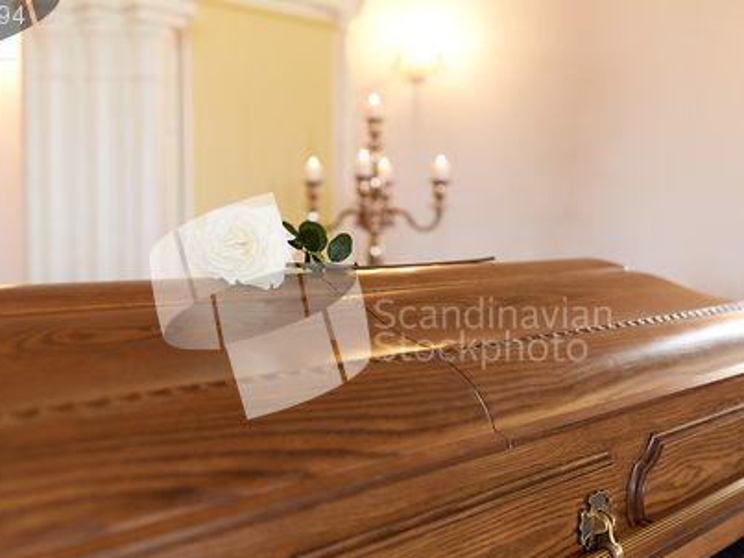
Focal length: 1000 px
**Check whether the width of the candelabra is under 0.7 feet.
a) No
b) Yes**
a

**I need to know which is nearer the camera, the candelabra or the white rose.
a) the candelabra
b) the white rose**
b

